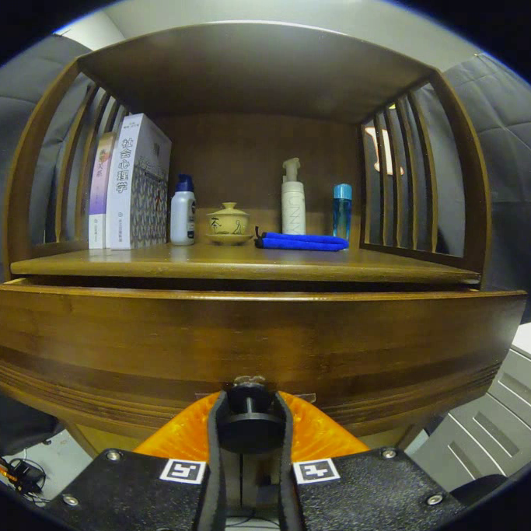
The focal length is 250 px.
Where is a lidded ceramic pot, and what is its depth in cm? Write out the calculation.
Pixel: (228, 223)
Edge pixels: (208, 223), (250, 223)
Size in the image = 250 - 208 = 42 px
Real size ≈ 6.9 cm
Distance = focal length × real size / size in the image = 250 × 6.9 / 42 = 41.1 cm
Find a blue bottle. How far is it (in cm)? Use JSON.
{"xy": [340, 211], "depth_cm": 41.2}
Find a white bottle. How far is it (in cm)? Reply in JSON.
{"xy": [181, 211], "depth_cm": 37.3}
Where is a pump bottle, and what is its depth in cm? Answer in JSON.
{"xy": [294, 200], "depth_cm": 41.5}
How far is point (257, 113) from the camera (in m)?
0.432
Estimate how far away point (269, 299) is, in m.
0.134
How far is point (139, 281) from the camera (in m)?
0.199
